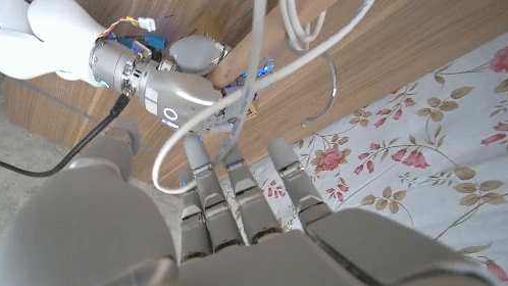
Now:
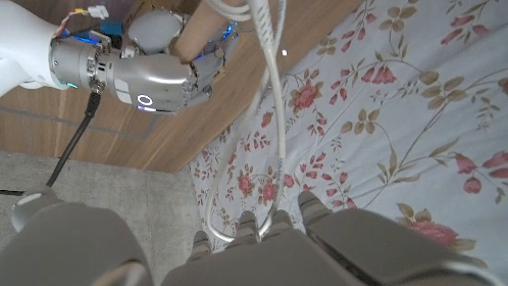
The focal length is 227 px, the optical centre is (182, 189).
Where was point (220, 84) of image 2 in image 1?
[249, 124]
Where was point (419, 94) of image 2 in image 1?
[452, 187]
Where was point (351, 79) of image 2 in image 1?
[380, 154]
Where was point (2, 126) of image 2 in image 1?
[33, 106]
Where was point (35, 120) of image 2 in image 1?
[64, 109]
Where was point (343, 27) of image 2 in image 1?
[379, 103]
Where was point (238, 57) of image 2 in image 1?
[271, 104]
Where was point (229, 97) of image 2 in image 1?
[253, 140]
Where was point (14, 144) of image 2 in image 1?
[38, 126]
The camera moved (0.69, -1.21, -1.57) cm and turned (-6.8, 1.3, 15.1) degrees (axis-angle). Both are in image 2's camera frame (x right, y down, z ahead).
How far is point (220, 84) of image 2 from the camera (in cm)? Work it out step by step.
In image 1: (249, 124)
Lens distortion: small, but non-square pixels can throw off triangulation
Estimated depth ≈ 61.6 cm
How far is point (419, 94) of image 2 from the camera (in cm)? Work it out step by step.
In image 1: (452, 187)
Lens distortion: small, but non-square pixels can throw off triangulation
Estimated depth ≈ 38.2 cm
